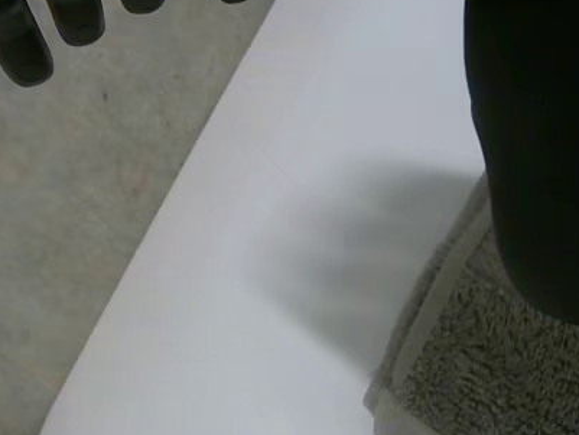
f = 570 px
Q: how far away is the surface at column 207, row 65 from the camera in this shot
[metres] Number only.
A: 0.563
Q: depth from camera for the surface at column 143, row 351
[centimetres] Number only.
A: 42.8
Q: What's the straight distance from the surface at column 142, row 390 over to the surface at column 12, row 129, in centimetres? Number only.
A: 26.9
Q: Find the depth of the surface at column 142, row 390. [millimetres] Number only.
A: 398
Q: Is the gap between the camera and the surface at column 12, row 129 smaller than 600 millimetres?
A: Yes
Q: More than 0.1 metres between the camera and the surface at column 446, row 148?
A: Yes
